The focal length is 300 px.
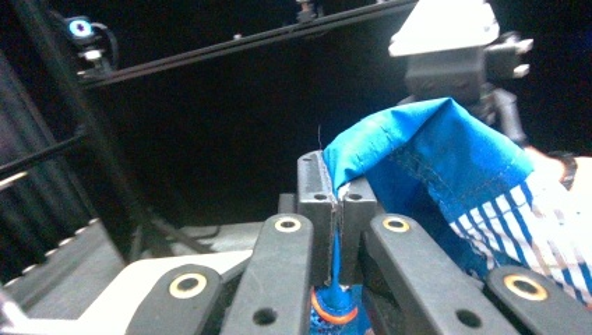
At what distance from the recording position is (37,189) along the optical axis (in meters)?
1.982

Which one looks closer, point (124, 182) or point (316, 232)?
point (316, 232)

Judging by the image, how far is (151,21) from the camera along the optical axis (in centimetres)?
125.7

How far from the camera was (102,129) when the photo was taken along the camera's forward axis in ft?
4.172

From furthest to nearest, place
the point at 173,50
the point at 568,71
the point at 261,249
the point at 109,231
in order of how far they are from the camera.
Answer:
the point at 109,231 > the point at 173,50 > the point at 568,71 > the point at 261,249

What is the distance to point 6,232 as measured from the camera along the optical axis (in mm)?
1798

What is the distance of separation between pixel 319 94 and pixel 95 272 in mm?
1614

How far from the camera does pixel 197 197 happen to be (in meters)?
1.631

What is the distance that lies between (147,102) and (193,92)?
0.242m

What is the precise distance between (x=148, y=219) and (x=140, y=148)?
0.362 metres

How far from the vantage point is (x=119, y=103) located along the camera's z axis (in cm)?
142.6

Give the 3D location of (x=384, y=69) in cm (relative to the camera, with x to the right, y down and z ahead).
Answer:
(34.1, -38.1, 116.5)

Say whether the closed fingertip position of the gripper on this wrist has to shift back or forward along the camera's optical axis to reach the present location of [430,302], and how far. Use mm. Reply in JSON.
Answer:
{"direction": "back", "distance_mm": 64}

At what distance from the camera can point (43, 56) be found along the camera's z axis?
111.2cm

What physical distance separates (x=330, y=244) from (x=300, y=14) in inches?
43.74

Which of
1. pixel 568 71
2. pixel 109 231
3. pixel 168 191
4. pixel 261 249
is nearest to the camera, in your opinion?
pixel 261 249

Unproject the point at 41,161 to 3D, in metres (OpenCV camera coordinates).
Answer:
(-0.933, -0.025, 1.100)

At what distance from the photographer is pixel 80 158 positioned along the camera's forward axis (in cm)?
129.3

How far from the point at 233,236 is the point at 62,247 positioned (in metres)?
1.356

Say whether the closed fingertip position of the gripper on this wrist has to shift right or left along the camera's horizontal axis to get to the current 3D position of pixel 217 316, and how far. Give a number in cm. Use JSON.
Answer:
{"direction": "left", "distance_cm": 2.4}

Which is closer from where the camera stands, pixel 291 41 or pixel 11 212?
pixel 291 41

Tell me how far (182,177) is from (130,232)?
0.365 metres

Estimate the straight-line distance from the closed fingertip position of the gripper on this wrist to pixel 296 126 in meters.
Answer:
1.253

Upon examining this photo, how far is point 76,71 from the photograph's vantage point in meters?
1.175

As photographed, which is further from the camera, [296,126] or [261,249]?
[296,126]

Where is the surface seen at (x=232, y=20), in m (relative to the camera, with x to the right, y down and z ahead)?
(-0.253, -0.587, 1.199)

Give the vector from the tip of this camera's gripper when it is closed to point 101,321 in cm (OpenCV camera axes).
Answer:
(-33.6, 25.0, 38.9)
